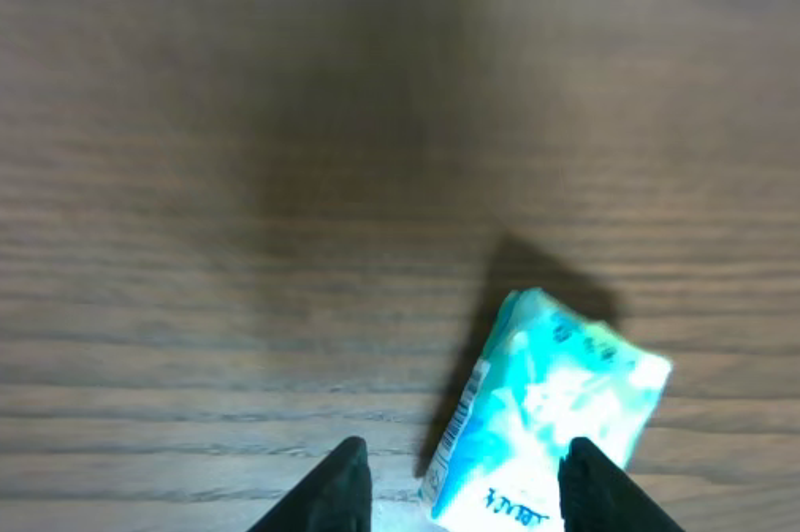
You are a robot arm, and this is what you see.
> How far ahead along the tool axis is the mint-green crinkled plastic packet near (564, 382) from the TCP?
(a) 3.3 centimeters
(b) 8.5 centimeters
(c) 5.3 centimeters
(c) 5.3 centimeters
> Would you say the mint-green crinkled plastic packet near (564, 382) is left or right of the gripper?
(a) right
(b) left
(a) right
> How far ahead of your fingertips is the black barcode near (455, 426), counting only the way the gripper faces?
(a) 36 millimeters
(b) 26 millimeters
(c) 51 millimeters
(c) 51 millimeters
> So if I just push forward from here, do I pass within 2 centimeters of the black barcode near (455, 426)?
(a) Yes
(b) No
(b) No
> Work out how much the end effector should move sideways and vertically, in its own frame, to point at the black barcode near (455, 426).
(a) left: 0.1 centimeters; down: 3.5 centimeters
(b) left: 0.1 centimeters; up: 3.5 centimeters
(a) left: 0.1 centimeters; down: 3.5 centimeters
